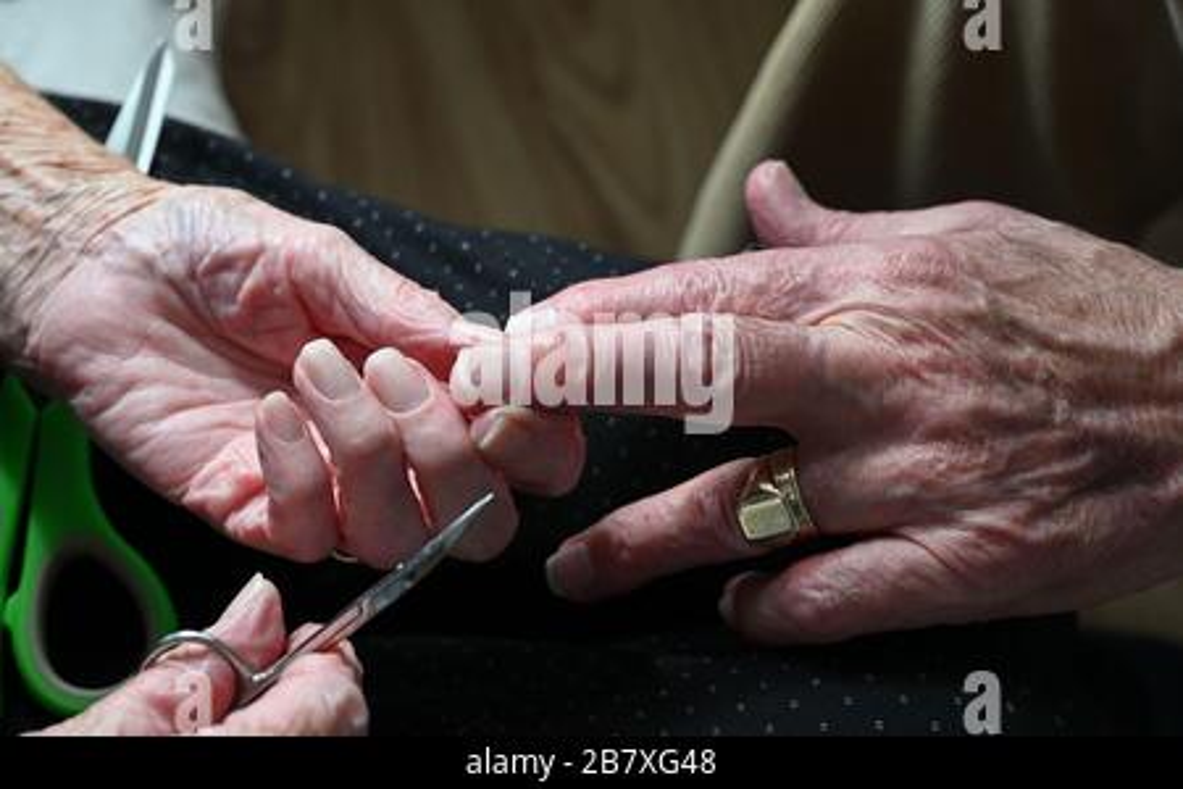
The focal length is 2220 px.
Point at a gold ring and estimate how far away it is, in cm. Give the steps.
Pixel: (774, 503)
Endpoints: (774, 543), (776, 453)
Size in pixels = √((776 - 774)² + (543 - 453)²) = 90 px
Physical size ≈ 2.1 cm
Depth = focal length · physical size / size in pixels = 2220 · 2.1 / 90 = 51.8 cm
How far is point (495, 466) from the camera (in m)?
0.506
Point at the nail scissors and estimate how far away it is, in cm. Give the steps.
Pixel: (340, 621)
Endpoints: (145, 669), (492, 501)
Size in pixels = √((492 - 145)² + (669 - 501)²) = 386 px
Physical size ≈ 8.4 cm
Depth = focal length · physical size / size in pixels = 2220 · 8.4 / 386 = 48.3 cm
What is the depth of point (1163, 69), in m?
0.584
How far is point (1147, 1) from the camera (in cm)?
57.3
